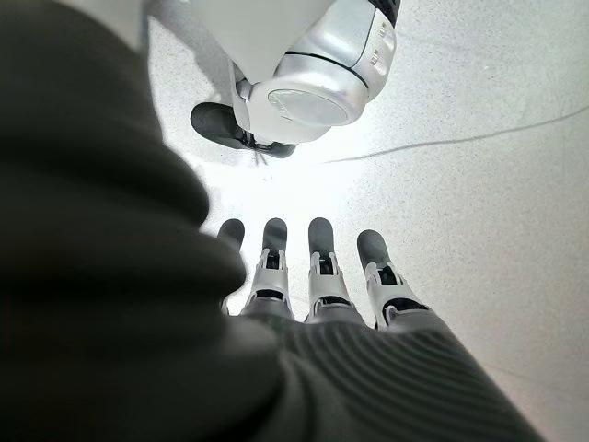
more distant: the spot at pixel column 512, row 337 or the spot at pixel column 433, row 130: the spot at pixel column 512, row 337
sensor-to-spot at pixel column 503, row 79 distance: 49.6 centimetres
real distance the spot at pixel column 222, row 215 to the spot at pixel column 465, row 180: 48.2 centimetres
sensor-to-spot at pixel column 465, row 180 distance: 53.4 centimetres
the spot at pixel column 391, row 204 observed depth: 53.9 centimetres
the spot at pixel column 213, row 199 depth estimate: 52.4 centimetres
